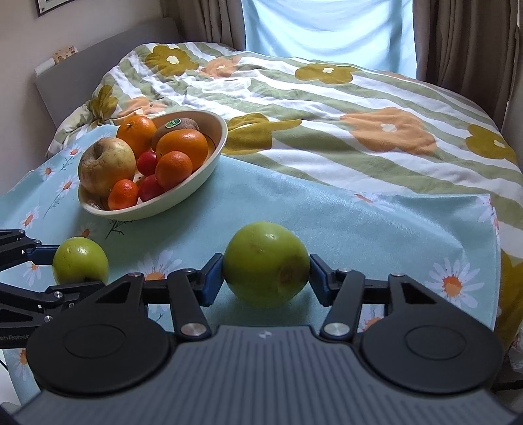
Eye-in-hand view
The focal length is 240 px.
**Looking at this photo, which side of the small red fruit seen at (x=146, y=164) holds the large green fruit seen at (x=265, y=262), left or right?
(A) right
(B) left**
A

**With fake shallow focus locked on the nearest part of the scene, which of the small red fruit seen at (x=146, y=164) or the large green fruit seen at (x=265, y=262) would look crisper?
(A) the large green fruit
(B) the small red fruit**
A

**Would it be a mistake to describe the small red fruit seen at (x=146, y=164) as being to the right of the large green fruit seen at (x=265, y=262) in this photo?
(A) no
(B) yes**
B

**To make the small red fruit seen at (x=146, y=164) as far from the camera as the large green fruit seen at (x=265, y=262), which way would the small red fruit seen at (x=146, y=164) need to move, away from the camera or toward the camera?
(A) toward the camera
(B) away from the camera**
A

